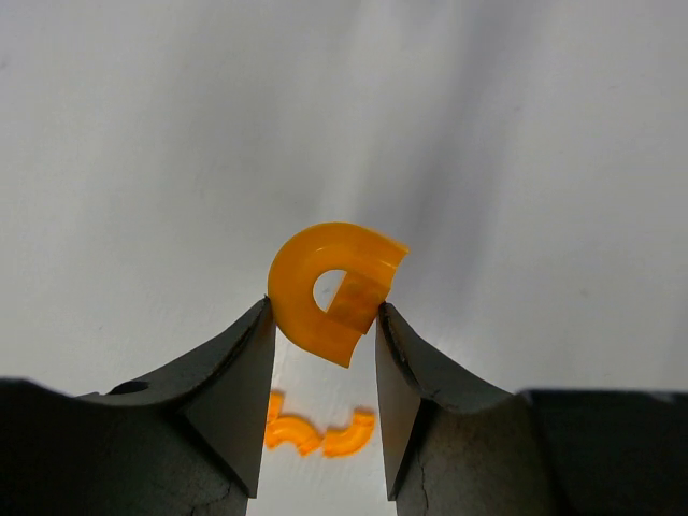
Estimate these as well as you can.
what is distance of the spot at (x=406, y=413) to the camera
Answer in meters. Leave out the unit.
0.078
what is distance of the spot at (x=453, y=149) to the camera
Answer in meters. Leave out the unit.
0.291
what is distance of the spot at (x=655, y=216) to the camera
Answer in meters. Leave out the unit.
0.290
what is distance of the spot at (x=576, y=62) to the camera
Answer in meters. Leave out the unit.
0.291
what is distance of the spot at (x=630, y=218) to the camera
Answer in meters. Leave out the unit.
0.290
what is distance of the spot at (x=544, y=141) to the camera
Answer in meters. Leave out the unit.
0.291
